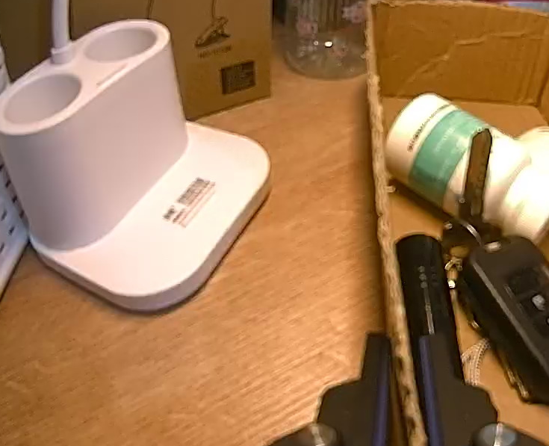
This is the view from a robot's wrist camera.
### Where in the image do you see the black car key, and how far from the camera (in centimeters)?
(540,313), 13.3 cm

### Which is nearer in depth, pixel (185,130) or pixel (240,263)?
pixel (240,263)

### What distance separates pixel (520,278) from the camera?
around 14.3 cm

### does the black flashlight at (428,287) sit further than 30 cm away from the lens
no

